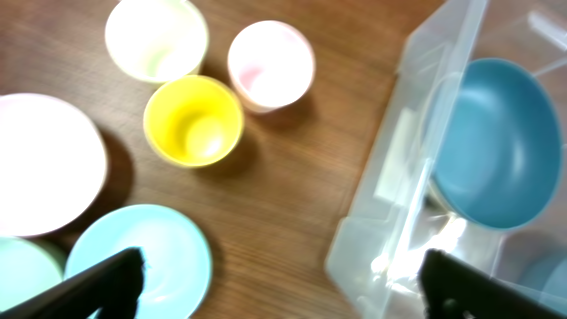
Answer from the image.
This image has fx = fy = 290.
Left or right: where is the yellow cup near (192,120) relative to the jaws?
left
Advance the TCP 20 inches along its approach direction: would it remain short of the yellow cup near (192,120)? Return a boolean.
false
